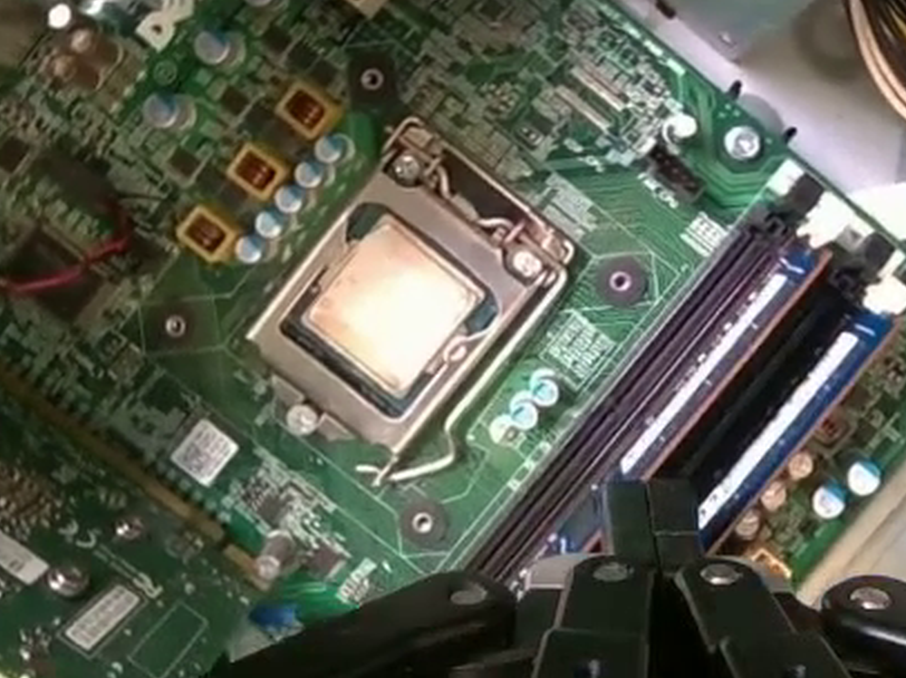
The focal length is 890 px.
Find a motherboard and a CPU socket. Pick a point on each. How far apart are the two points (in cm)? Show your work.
Motherboard: at (333, 246), depth ≈ 20.4 cm
CPU socket: at (436, 273), depth ≈ 20.4 cm
Gap across the image ≈ 2.5 cm
Depth gap = 20.4 - 20.4 = 0.0 cm
Straight-line distance = √(gap across the image² + depth gap²) = √(2.5² + 0.0²) = 2.5 cm
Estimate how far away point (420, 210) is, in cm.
20.4
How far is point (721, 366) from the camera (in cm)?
18.8
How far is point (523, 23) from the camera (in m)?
0.206
